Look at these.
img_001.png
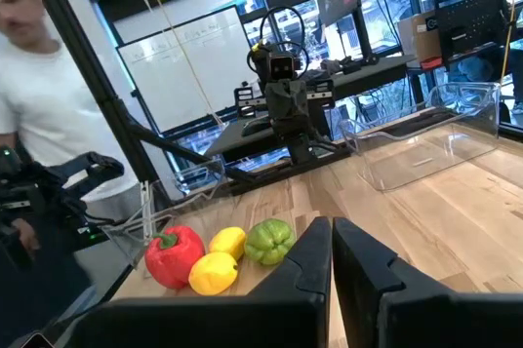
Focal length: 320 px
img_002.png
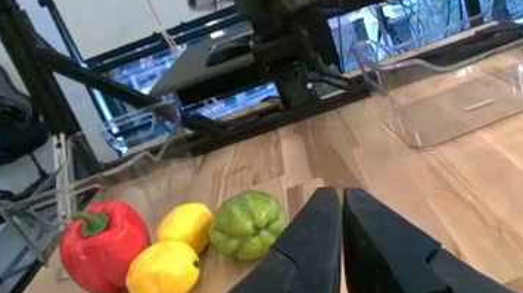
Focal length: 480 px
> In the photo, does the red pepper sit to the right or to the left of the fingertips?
left
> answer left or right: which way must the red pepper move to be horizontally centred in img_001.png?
right
